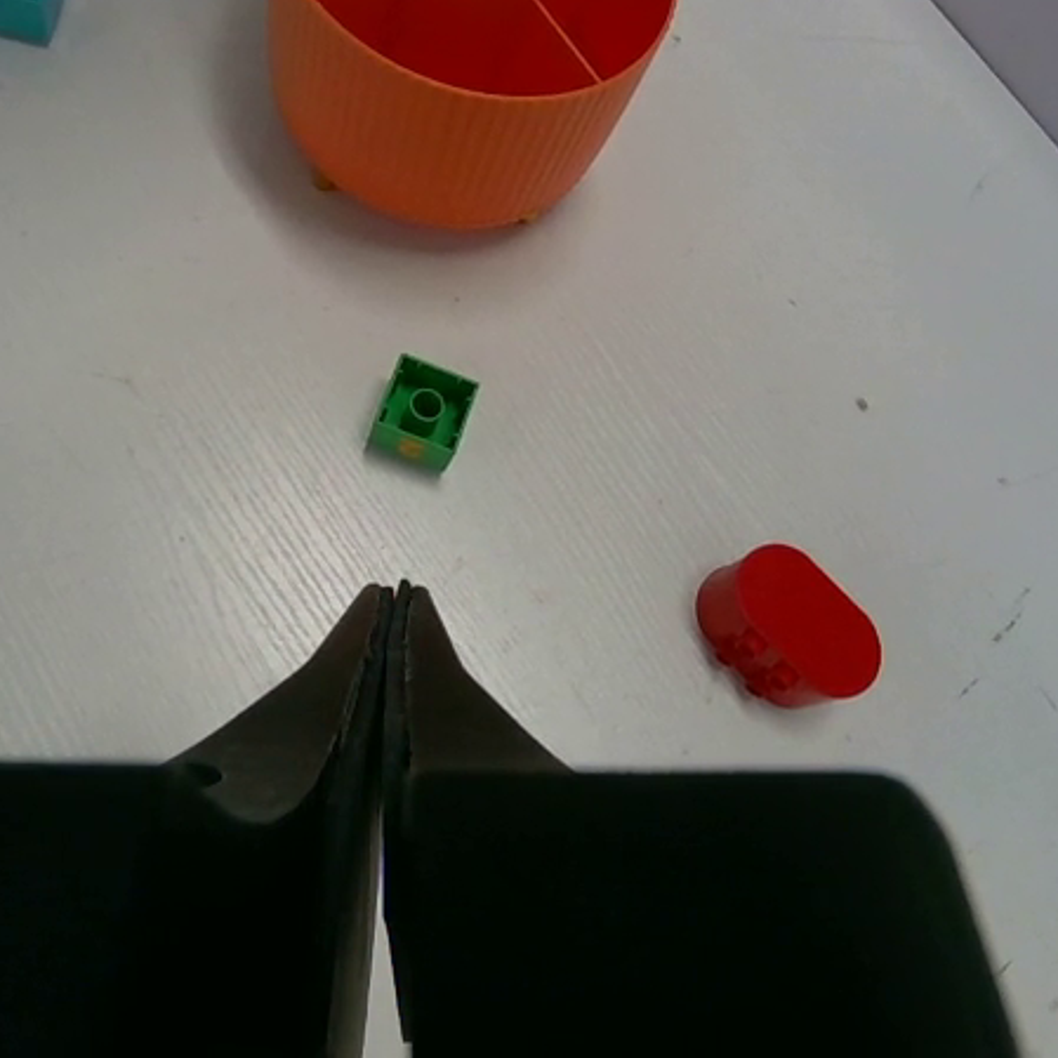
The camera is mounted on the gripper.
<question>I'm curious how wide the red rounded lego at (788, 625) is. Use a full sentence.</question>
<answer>The width across the red rounded lego at (788, 625) works out to 6.3 centimeters.</answer>
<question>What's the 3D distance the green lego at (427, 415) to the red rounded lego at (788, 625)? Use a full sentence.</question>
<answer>The real-world distance between the green lego at (427, 415) and the red rounded lego at (788, 625) is approximately 15.3 centimeters.</answer>
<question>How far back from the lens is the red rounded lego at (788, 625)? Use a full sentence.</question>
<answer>Measured from the camera, the red rounded lego at (788, 625) is 33.2 centimeters away.</answer>
